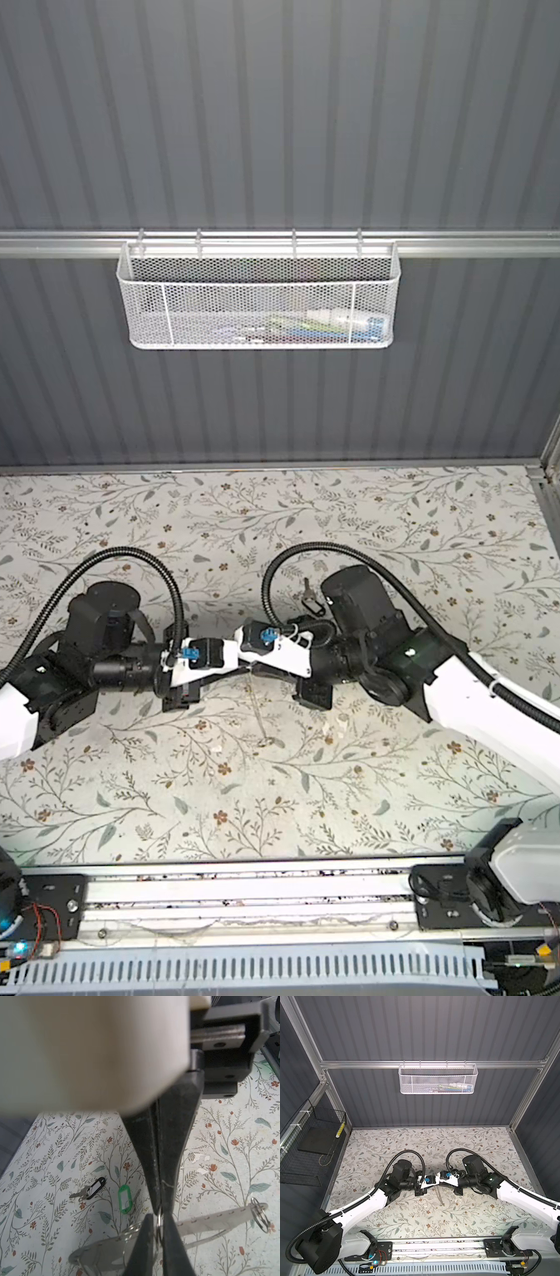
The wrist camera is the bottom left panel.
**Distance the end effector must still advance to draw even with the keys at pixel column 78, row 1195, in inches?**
7.3 inches.

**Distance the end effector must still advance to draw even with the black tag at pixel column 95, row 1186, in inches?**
7.5 inches.

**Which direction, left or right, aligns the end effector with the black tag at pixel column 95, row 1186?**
Left.

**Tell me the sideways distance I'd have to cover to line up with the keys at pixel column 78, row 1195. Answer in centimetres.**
15.3 centimetres left.

